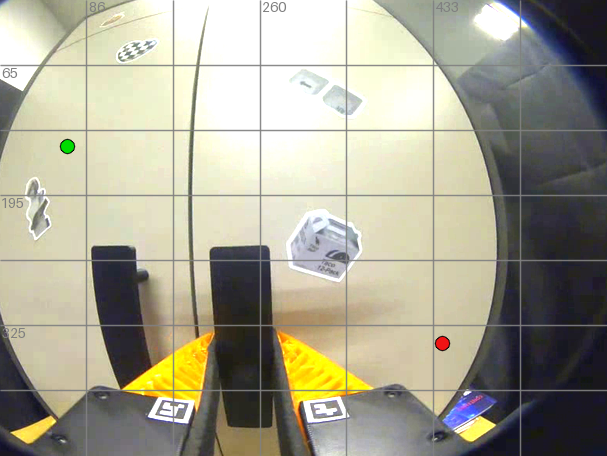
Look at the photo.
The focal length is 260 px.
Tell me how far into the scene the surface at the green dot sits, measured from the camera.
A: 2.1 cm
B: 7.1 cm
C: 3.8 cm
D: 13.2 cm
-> D: 13.2 cm
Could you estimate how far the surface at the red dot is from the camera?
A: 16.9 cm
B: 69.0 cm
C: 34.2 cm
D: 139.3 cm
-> A: 16.9 cm
